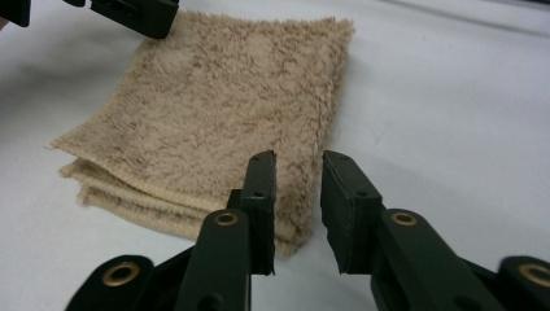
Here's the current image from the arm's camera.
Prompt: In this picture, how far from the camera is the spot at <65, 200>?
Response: 15.0 centimetres

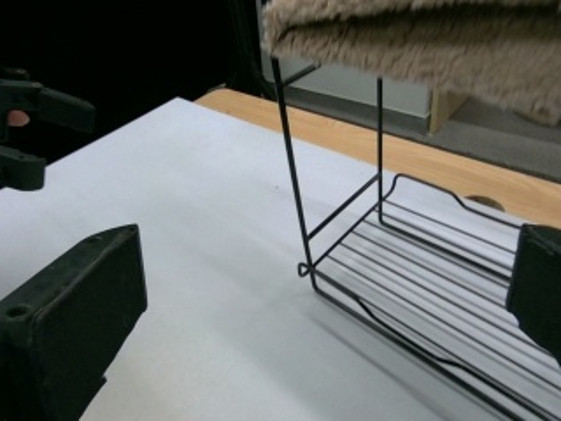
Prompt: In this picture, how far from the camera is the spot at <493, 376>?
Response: 26.2 centimetres

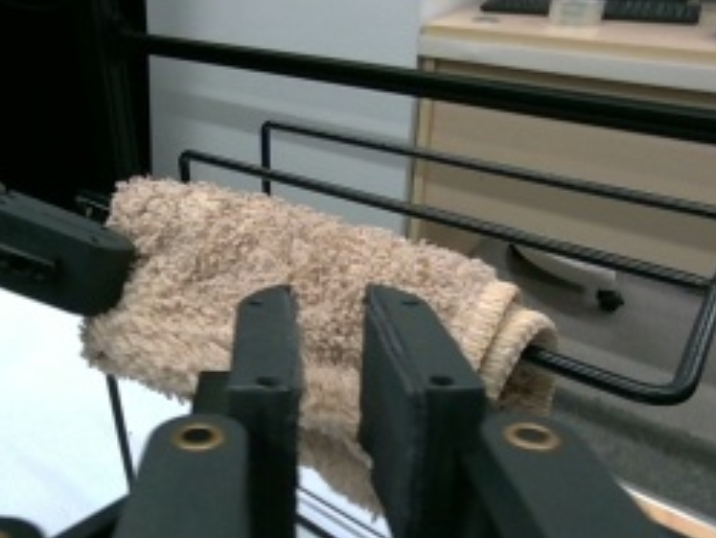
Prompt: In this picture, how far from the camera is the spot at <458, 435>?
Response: 7.5 centimetres

